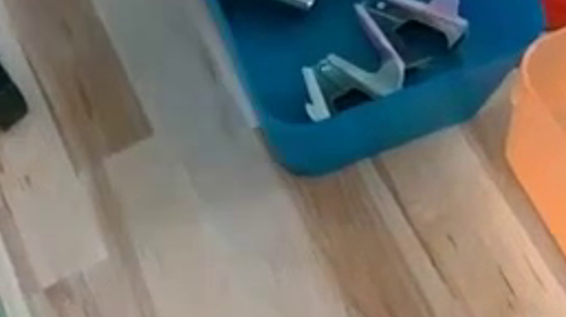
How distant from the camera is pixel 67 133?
36.4 cm

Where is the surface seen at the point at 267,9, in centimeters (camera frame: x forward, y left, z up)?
(38.8, 0.8, 7.7)

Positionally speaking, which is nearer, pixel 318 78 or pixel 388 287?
pixel 388 287

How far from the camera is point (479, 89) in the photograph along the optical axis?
12.53 inches

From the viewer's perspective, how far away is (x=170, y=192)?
0.347m

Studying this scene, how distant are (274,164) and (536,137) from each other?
12.1 centimetres

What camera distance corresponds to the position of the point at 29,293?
0.327 metres

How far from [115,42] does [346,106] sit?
129mm

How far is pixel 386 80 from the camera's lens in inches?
13.45

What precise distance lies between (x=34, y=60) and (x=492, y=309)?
264 mm

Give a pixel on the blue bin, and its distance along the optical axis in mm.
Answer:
[333,9], 386 mm

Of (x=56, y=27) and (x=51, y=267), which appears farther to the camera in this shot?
(x=56, y=27)

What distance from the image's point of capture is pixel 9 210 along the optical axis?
1.137ft

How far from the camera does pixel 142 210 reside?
0.344 meters

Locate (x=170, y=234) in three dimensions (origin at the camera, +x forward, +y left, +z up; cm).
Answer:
(33.8, 5.3, -3.7)

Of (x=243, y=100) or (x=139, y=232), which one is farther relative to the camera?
(x=243, y=100)

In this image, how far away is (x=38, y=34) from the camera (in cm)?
39.1

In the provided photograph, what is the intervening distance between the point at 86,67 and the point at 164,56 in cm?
4.1
